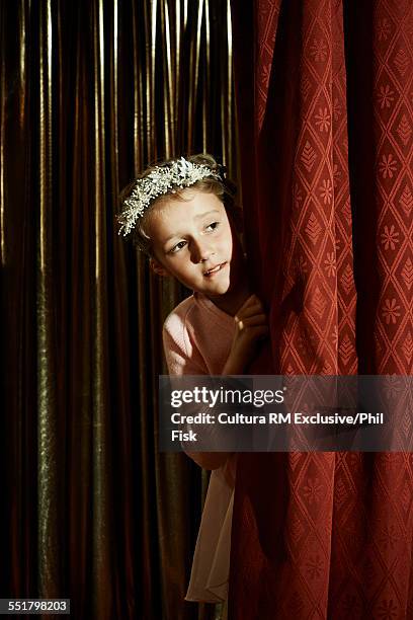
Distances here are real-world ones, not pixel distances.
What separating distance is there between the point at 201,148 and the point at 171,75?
23 centimetres

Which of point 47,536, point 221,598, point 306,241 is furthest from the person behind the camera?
point 47,536

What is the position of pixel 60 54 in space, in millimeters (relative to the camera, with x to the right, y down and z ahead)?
(-439, -768, 1811)

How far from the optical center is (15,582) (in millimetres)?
1814

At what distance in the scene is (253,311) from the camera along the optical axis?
81 cm

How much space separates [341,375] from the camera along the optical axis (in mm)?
722

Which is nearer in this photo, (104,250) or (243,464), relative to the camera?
(243,464)

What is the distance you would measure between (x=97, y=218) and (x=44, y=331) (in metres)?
0.38

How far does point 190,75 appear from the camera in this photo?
5.93 ft

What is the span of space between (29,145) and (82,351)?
64 centimetres

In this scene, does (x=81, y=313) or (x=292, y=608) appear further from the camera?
(x=81, y=313)

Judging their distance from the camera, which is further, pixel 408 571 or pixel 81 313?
pixel 81 313

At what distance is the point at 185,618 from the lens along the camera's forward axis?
182 centimetres

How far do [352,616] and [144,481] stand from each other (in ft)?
3.87

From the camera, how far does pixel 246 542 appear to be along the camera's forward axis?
0.74m

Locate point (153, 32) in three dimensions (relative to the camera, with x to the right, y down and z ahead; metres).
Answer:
(-0.16, -0.83, 1.81)

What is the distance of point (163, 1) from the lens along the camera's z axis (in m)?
1.81

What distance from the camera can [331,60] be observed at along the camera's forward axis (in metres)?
0.69

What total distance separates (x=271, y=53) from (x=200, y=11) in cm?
122

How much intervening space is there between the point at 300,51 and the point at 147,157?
1188 mm

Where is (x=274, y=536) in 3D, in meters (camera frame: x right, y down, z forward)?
(0.08, 0.27, 0.73)

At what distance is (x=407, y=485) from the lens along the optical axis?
688 millimetres

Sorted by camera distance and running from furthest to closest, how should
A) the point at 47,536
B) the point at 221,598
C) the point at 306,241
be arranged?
the point at 47,536 → the point at 221,598 → the point at 306,241
